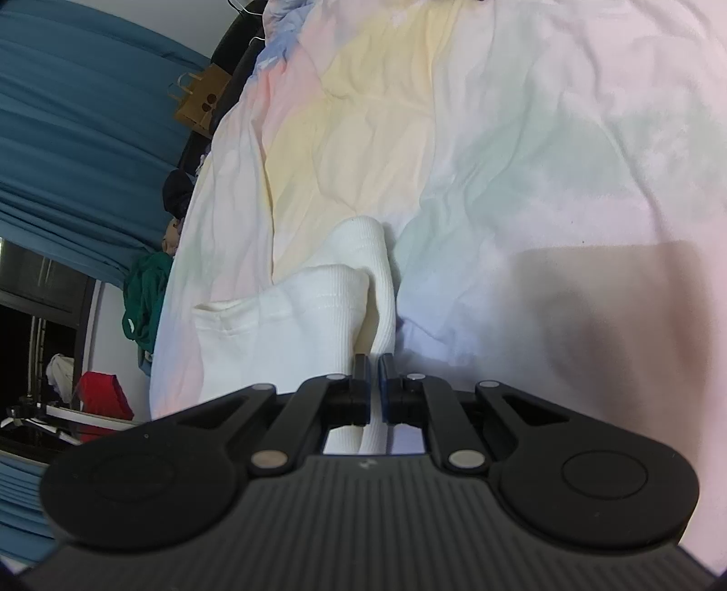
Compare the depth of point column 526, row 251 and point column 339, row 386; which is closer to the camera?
point column 339, row 386
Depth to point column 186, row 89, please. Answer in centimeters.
about 121.2 cm
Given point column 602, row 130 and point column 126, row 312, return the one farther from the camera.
point column 126, row 312
